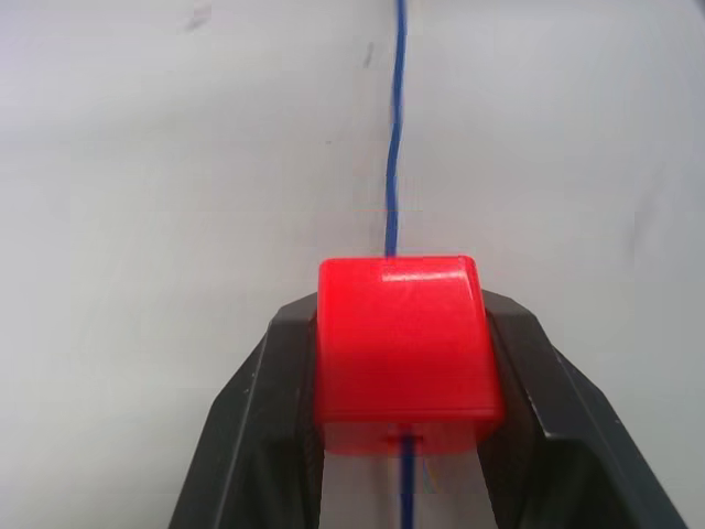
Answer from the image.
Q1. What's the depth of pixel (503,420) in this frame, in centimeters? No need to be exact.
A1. 7

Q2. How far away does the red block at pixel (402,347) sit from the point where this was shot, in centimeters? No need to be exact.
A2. 7

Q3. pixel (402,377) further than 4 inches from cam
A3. No

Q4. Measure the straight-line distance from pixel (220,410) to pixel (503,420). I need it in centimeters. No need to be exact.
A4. 4

